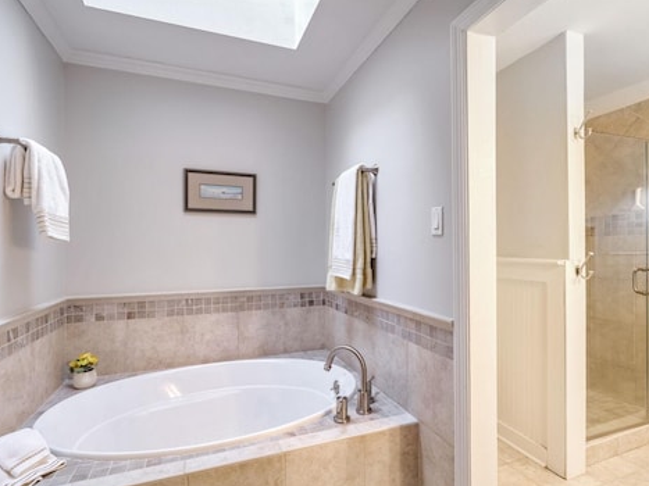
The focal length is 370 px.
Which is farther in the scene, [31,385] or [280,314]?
[280,314]

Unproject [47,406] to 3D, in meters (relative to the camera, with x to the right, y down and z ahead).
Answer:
(-1.37, 0.82, 1.91)

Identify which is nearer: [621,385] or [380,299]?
[380,299]

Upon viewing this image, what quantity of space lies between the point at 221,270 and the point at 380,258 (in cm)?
119

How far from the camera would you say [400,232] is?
1776mm

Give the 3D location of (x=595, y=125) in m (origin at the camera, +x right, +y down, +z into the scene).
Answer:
(2.28, -0.98, 2.93)

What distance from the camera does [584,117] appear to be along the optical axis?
2.02 metres

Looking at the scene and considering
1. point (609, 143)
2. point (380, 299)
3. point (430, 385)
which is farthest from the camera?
point (609, 143)

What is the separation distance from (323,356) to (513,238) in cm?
152

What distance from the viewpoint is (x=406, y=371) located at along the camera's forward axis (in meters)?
1.73

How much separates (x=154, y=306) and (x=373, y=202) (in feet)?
5.12

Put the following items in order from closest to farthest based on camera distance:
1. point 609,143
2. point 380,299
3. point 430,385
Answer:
point 430,385 < point 380,299 < point 609,143

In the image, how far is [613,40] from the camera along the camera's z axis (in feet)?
6.77

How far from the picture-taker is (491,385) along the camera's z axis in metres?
1.35

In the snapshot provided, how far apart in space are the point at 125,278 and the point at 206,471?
4.84ft

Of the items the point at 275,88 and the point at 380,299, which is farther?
the point at 275,88

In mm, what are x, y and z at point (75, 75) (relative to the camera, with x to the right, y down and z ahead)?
(-1495, -1013, 2313)

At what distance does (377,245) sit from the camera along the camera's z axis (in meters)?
1.99

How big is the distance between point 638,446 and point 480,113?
2.41 meters

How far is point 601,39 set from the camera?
2.05 meters

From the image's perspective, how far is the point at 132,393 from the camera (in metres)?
2.20

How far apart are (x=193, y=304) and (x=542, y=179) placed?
92.0 inches

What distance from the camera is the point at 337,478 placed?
147 cm
